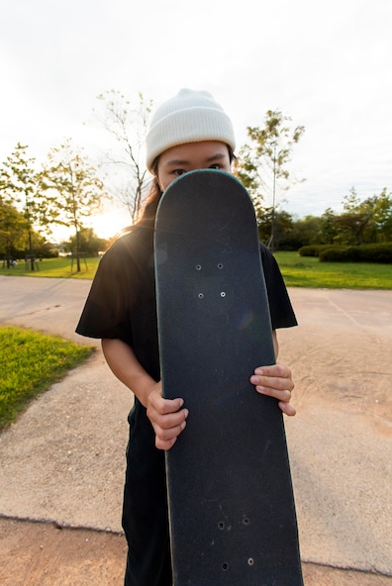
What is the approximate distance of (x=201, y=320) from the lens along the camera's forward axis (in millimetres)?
1103

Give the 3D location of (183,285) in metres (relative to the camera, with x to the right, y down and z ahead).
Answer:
(-0.04, -0.03, 1.12)

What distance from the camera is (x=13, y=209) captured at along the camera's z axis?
61.6 feet

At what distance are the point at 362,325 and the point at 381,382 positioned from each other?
222 cm

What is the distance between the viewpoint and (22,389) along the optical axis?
3169mm

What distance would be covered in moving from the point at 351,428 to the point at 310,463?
0.61 meters

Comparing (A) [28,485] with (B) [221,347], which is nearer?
(B) [221,347]

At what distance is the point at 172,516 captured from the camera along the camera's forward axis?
3.38 ft

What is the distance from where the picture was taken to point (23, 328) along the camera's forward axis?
5.63 m

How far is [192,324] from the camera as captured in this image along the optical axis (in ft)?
3.59

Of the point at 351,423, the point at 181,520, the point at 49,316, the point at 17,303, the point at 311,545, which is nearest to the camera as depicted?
the point at 181,520

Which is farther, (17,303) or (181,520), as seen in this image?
(17,303)

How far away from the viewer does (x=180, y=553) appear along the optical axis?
1024mm

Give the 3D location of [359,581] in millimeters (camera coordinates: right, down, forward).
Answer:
(723, 1273, 1474)

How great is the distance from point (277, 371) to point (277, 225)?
44.4 m

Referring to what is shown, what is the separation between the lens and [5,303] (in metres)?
8.07

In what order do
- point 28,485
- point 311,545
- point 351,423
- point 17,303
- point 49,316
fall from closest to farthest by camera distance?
1. point 311,545
2. point 28,485
3. point 351,423
4. point 49,316
5. point 17,303

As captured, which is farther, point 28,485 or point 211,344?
point 28,485

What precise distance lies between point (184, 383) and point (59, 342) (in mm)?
4030

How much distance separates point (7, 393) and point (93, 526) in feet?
6.01

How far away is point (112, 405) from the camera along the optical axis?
299 centimetres

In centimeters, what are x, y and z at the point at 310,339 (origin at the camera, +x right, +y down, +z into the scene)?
(163, 66, 473)

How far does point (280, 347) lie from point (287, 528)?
343 cm
